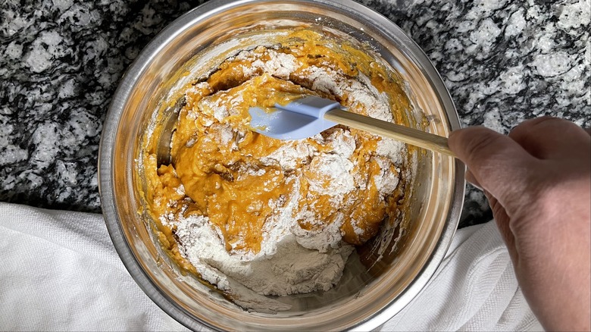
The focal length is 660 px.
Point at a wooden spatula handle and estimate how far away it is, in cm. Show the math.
Pixel: (391, 130)
Endpoints: (327, 112), (454, 155)
Apparent size = √((454 - 327)² + (155 - 112)²) = 134 px
Physical size ≈ 10.0 cm
Depth = focal length · physical size / apparent size = 660 · 10.0 / 134 = 49.3 cm
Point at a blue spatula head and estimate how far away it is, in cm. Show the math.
Pixel: (294, 118)
Endpoints: (250, 125), (340, 106)
Apparent size = √((340 - 250)² + (125 - 106)²) = 92 px
Physical size ≈ 7.7 cm
Depth = focal length · physical size / apparent size = 660 · 7.7 / 92 = 55.2 cm
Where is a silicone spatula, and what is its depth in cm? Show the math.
Pixel: (330, 117)
Endpoints: (248, 112), (445, 138)
Apparent size = √((445 - 248)² + (138 - 112)²) = 199 px
Physical size ≈ 16.4 cm
Depth = focal length · physical size / apparent size = 660 · 16.4 / 199 = 54.4 cm
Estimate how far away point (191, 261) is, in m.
0.57
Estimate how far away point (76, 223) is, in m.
0.62
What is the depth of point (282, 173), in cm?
59.1
